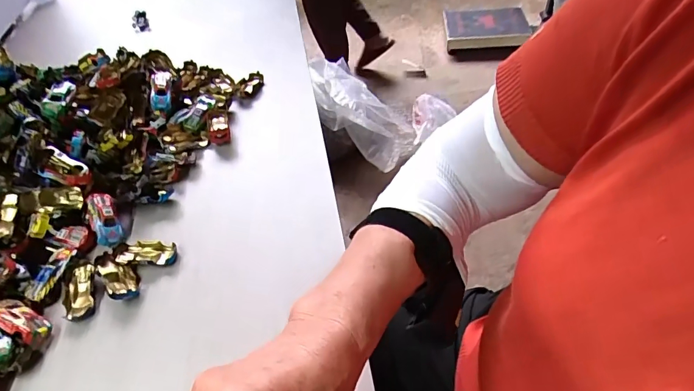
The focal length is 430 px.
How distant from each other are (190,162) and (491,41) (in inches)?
82.13

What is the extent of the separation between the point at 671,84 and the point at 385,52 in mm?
1931

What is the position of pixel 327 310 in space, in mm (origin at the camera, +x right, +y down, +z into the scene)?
(-12, 70, 259)

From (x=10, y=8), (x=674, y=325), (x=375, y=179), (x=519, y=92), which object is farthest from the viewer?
(x=375, y=179)

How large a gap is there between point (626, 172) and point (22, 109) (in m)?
0.619

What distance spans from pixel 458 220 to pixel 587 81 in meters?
0.141

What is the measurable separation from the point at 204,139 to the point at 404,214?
37.8cm

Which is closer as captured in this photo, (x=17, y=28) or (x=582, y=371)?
(x=582, y=371)

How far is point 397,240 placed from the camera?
298 millimetres

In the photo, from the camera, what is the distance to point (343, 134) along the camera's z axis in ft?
5.018

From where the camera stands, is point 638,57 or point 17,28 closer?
point 638,57

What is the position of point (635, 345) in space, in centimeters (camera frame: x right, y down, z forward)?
(13.1, 6.8, 19.4)

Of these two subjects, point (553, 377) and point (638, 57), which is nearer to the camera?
point (638, 57)

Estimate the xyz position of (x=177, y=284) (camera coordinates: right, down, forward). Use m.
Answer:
(-0.176, 0.092, 0.446)

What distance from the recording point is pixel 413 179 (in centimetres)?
34.6

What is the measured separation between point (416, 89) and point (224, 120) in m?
1.502

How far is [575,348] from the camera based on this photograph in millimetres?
216

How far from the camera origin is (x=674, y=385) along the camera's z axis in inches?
7.16

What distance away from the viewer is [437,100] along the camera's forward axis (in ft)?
5.227

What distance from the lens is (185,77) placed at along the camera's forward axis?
70.9cm

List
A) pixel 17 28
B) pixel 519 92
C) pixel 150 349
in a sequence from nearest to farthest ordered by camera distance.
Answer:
pixel 519 92
pixel 150 349
pixel 17 28

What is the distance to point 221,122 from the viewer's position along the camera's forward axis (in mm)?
606

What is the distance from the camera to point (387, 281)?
0.281m
